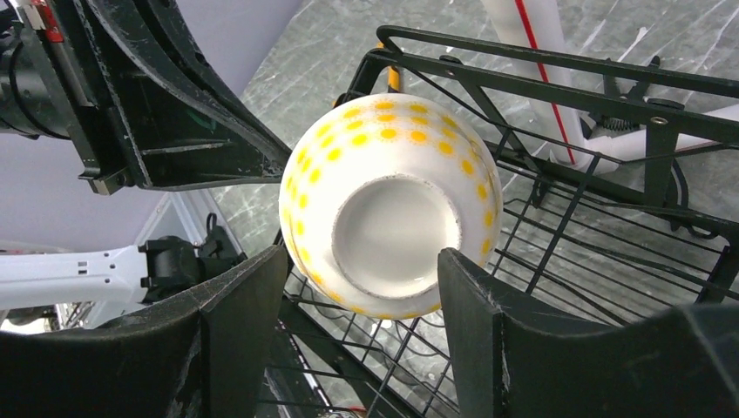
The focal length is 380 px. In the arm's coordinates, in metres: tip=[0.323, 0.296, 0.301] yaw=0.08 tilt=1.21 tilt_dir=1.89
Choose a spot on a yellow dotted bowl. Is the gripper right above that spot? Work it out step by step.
Yellow dotted bowl: pixel (391, 198)
Spot straight below the gripper: (373, 257)
Gap right in the image: about 0.011 m
Gap up in the image: about 0.022 m
Image right, in the arm's axes = (cos(yaw), sin(yaw)) = (cos(0.08), sin(0.08)) = (0.997, 0.080)
Image up, in the arm's axes = (-sin(yaw), cos(yaw)) = (-0.080, 0.997)
Move = gap right * image right + gap up * image up = 0.011 * (0.997, 0.080) + 0.022 * (-0.080, 0.997) = (0.009, 0.023) m
Goal = tip + move = (0.323, 0.296) + (0.009, 0.023) = (0.332, 0.319) m
Length of the move = sqrt(0.009^2 + 0.023^2) = 0.025 m
Lined up (within 0.02 m)? 0.025 >= 0.02, so no
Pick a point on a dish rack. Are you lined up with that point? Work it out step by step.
Dish rack: pixel (609, 250)
Spot straight below the gripper: (373, 257)
Gap right in the image: about 0.078 m
Gap up in the image: about 0.032 m
Image right, in the arm's axes = (cos(yaw), sin(yaw)) = (cos(0.08), sin(0.08)) = (0.997, 0.080)
Image up, in the arm's axes = (-sin(yaw), cos(yaw)) = (-0.080, 0.997)
Move = gap right * image right + gap up * image up = 0.078 * (0.997, 0.080) + 0.032 * (-0.080, 0.997) = (0.075, 0.038) m
Goal = tip + move = (0.323, 0.296) + (0.075, 0.038) = (0.398, 0.334) m
Length of the move = sqrt(0.075^2 + 0.038^2) = 0.084 m
Lined up (within 0.02 m)? 0.084 >= 0.02, so no
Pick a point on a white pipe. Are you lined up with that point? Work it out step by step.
White pipe: pixel (525, 19)
Spot straight below the gripper: (373, 257)
Gap right in the image: about 0.069 m
Gap up in the image: about 0.084 m
Image right, in the arm's axes = (cos(yaw), sin(yaw)) = (cos(0.08), sin(0.08)) = (0.997, 0.080)
Image up, in the arm's axes = (-sin(yaw), cos(yaw)) = (-0.080, 0.997)
Move = gap right * image right + gap up * image up = 0.069 * (0.997, 0.080) + 0.084 * (-0.080, 0.997) = (0.062, 0.089) m
Goal = tip + move = (0.323, 0.296) + (0.062, 0.089) = (0.385, 0.385) m
Length of the move = sqrt(0.062^2 + 0.089^2) = 0.108 m
Lined up (within 0.02 m)? 0.108 >= 0.02, so no
